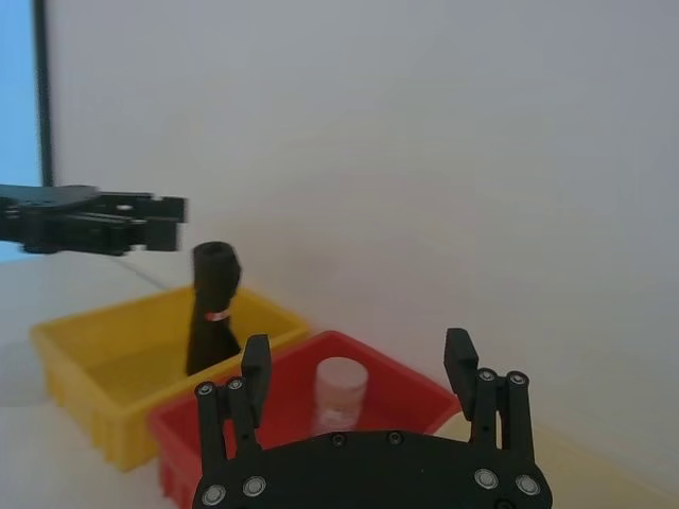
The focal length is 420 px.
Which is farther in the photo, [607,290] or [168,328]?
[168,328]

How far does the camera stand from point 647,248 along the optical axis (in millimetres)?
322

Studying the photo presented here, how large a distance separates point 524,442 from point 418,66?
1.200ft

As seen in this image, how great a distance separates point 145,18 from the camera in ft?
1.975

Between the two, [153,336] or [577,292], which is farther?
[153,336]

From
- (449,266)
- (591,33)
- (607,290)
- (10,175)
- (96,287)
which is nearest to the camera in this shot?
(591,33)

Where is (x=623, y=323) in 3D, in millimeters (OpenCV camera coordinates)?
(235, 58, 344)

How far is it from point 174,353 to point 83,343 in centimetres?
10.3

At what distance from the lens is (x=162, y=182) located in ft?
2.131

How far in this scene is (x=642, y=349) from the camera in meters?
0.339

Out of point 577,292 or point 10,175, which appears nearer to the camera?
point 577,292

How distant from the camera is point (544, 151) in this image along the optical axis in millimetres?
352

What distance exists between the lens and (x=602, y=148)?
1.069ft

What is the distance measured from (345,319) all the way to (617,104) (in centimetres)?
34.3

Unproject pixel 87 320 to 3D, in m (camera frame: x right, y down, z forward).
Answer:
(-0.278, 0.072, 0.453)

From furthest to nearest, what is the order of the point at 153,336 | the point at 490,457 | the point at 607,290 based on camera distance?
the point at 153,336
the point at 607,290
the point at 490,457

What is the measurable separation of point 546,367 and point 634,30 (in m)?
0.284

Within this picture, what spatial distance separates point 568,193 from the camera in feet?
1.142

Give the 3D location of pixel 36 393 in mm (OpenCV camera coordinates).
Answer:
(-311, 143, 422)

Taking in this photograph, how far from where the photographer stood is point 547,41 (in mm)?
334

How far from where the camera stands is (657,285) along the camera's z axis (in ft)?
1.062

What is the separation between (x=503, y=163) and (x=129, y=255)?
0.634 meters

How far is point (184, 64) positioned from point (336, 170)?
290mm
